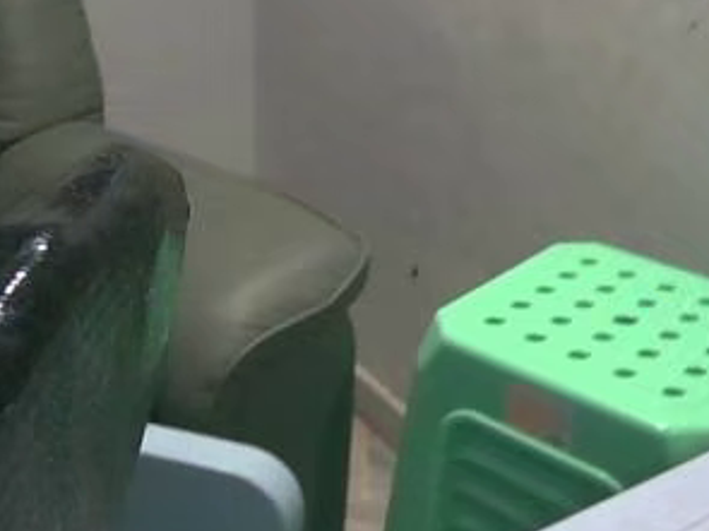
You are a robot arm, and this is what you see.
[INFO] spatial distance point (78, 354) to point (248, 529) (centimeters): 49
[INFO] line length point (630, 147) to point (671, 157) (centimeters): 5
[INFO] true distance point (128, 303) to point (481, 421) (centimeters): 70
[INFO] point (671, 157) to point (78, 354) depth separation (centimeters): 88
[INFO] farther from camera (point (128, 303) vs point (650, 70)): point (650, 70)
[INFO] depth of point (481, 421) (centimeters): 77
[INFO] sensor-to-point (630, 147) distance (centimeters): 99
